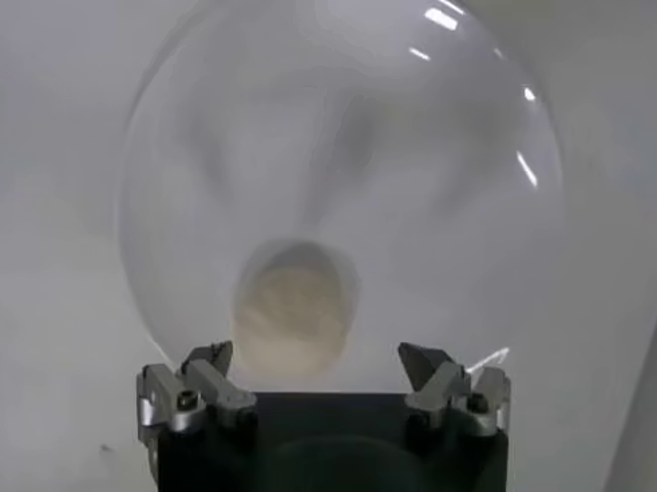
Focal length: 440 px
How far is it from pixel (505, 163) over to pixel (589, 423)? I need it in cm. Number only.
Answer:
23.8
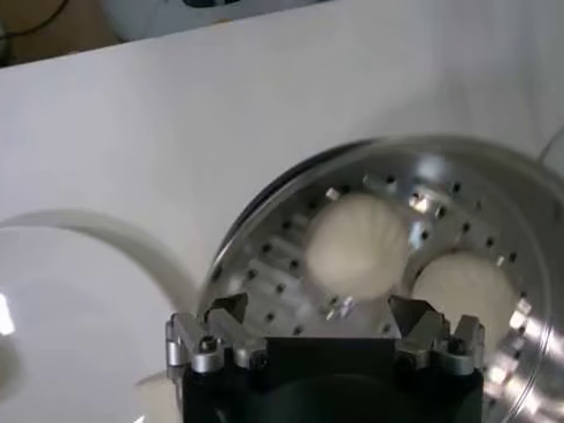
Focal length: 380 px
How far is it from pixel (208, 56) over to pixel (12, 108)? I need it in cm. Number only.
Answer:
20.7
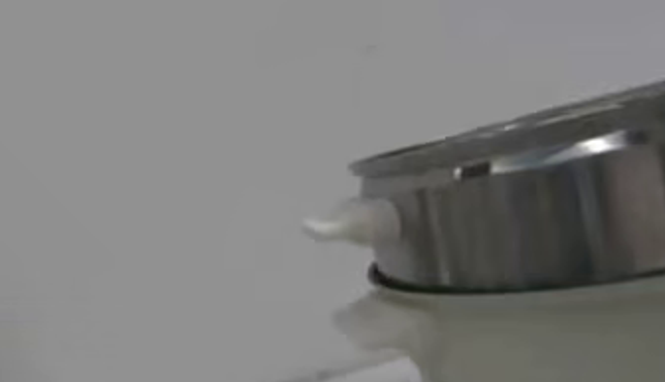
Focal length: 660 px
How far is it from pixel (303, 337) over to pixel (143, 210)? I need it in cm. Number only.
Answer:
22.0
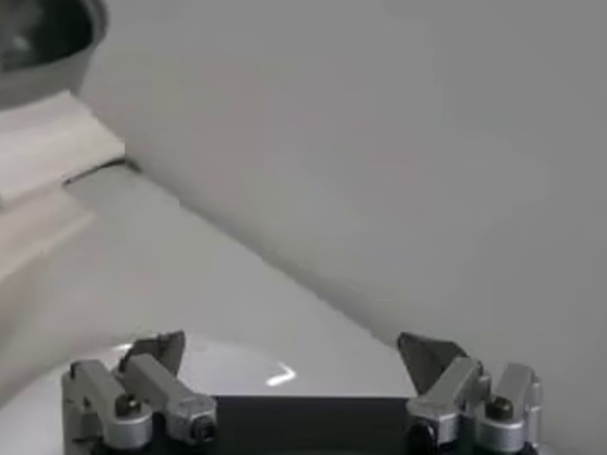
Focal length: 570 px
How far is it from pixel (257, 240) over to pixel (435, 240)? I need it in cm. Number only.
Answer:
18.0
